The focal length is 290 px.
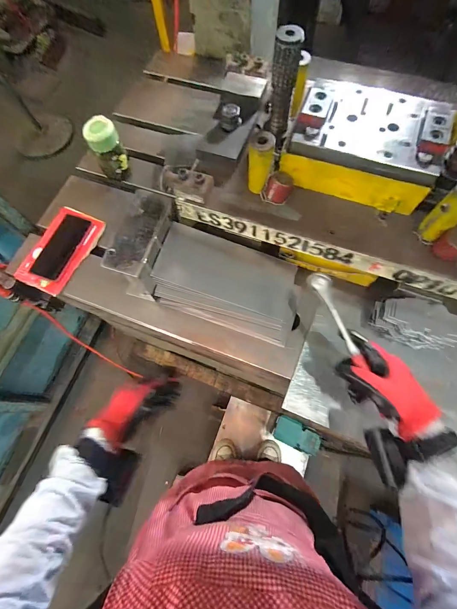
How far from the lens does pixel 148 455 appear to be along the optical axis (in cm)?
127.1

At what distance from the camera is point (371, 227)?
0.486 m

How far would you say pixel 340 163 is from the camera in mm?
459

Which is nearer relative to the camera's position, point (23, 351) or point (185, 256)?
point (185, 256)

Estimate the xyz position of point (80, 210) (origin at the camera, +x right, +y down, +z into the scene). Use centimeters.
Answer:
(-35.1, -22.2, 68.8)

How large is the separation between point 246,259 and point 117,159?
380 mm

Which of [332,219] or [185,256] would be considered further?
[185,256]

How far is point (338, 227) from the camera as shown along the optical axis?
49.9 centimetres

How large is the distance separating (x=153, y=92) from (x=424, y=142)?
28.61 inches

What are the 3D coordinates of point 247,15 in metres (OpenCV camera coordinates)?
(0.051, -0.753, 0.758)

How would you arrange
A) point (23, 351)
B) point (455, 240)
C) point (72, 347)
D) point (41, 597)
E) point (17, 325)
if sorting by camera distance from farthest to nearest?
point (72, 347), point (23, 351), point (17, 325), point (455, 240), point (41, 597)

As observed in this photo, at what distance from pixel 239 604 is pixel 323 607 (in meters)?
0.054

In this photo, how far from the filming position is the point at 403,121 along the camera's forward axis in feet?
1.508

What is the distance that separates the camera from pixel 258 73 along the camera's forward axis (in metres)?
0.601

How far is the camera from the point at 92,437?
1.286ft

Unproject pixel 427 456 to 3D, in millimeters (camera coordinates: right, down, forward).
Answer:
(235, 180, 344)

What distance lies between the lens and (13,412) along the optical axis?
118.4 centimetres

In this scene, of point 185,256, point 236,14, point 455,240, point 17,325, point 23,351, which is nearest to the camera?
point 455,240

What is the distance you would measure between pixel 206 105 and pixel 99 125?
1.171 feet

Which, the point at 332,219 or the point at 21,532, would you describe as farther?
the point at 332,219

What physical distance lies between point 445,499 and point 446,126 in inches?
19.75

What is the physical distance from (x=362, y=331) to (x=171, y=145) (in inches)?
24.56

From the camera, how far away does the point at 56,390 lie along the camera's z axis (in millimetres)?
1413
